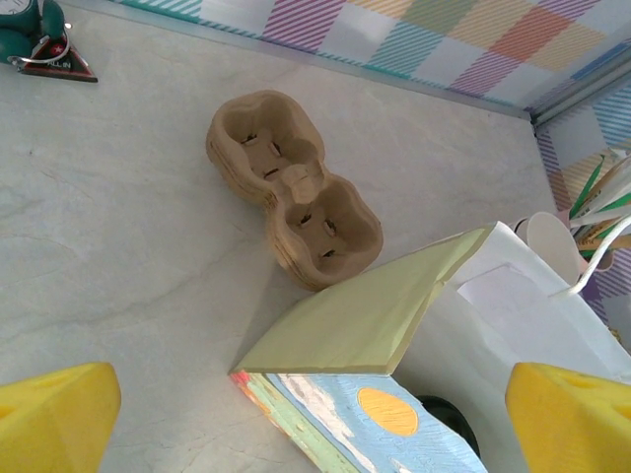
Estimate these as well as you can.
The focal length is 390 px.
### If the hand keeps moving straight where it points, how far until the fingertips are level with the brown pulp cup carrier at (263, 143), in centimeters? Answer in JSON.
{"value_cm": 36.7}

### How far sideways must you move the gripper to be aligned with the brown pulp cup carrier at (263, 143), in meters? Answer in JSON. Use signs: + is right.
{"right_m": -0.051}

